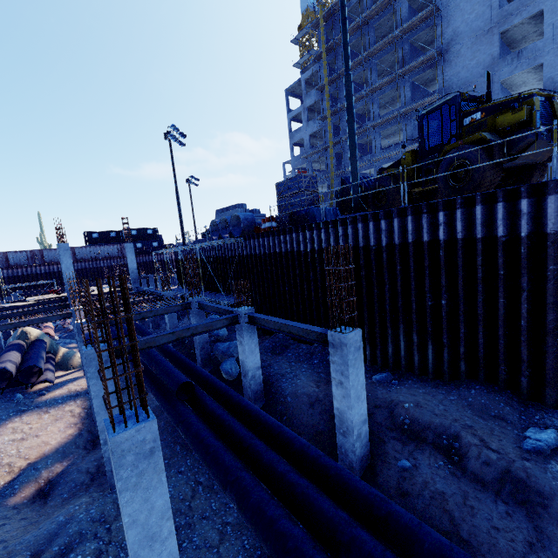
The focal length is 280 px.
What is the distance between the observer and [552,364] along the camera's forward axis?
286 inches

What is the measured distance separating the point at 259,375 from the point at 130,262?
67.6ft

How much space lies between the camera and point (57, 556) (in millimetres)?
6285

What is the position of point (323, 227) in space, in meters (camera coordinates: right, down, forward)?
(2.03, -2.35, 12.64)

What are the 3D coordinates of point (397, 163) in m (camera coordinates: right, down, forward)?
(5.84, -5.71, 13.80)

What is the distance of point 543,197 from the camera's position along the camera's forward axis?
6.96 m

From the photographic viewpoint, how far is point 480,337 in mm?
8430

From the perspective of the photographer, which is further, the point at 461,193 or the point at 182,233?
the point at 182,233

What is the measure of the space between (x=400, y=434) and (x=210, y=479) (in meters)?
6.22

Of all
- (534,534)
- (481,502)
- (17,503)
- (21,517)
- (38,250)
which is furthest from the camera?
(38,250)

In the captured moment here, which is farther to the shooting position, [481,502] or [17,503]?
[17,503]

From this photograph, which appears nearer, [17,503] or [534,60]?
[17,503]

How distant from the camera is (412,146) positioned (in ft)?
98.8

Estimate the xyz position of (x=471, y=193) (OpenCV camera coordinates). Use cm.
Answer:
(676, -302, 980)

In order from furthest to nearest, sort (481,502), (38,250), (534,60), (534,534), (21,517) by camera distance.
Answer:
(38,250) → (534,60) → (21,517) → (481,502) → (534,534)

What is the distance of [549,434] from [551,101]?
398 inches

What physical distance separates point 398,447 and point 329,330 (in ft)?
12.6

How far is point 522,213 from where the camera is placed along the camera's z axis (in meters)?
7.25

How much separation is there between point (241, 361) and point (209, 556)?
5.70 meters

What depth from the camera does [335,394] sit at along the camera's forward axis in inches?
290

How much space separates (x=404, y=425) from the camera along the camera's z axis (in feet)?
26.7

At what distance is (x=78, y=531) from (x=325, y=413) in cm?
727

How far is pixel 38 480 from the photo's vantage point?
959 cm
